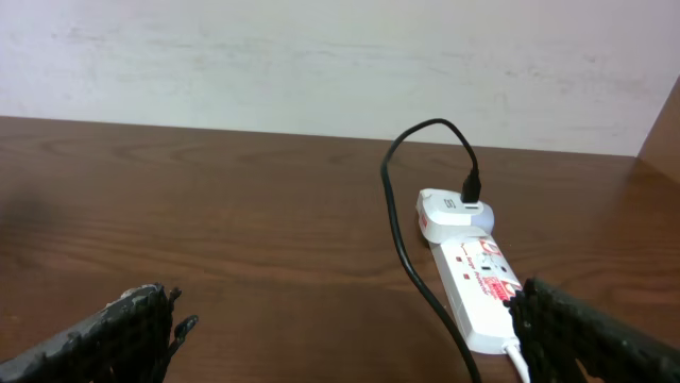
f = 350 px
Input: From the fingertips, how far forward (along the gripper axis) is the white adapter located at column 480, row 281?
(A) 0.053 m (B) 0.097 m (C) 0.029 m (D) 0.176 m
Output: D
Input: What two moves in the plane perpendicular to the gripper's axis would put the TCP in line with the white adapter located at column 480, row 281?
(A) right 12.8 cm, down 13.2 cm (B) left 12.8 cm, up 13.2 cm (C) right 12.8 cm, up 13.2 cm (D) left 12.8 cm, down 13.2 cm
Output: A
